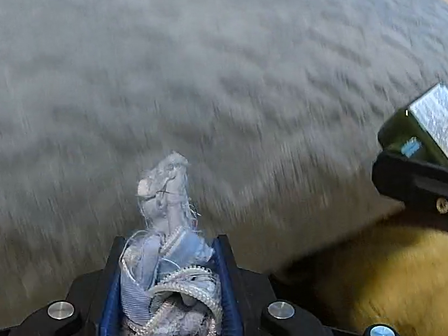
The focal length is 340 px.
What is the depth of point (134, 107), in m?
0.180
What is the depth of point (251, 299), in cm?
8.5
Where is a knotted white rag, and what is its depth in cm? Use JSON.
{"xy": [170, 287], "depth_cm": 9.2}
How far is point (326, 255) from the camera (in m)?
0.506
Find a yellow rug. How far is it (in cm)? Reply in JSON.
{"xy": [403, 277], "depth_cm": 35.9}
